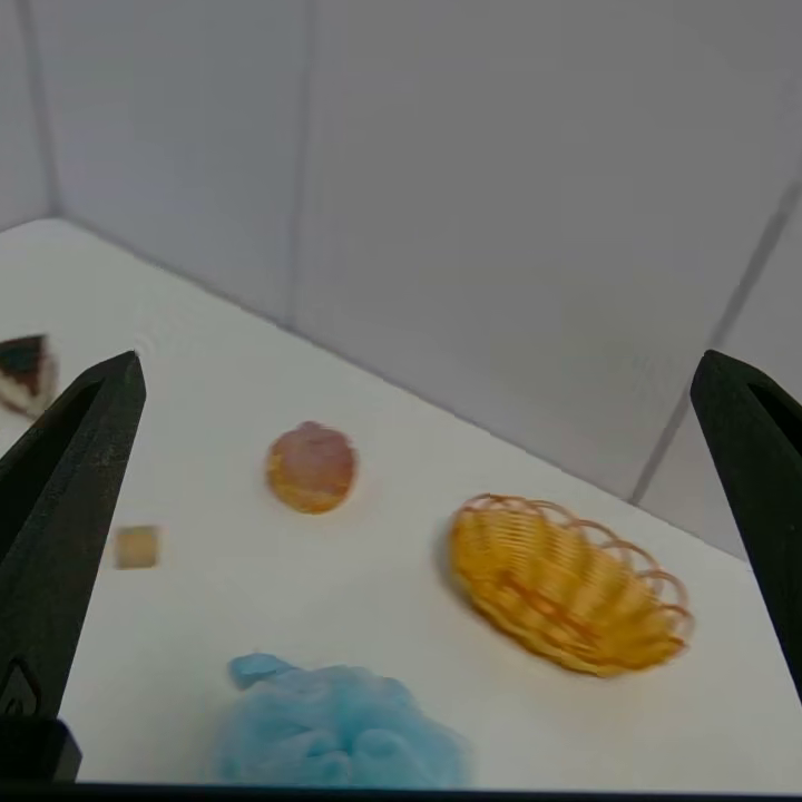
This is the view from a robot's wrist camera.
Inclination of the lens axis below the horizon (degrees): 39
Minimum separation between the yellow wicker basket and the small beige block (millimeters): 223
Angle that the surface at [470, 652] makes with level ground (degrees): 0
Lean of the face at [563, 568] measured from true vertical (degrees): 75
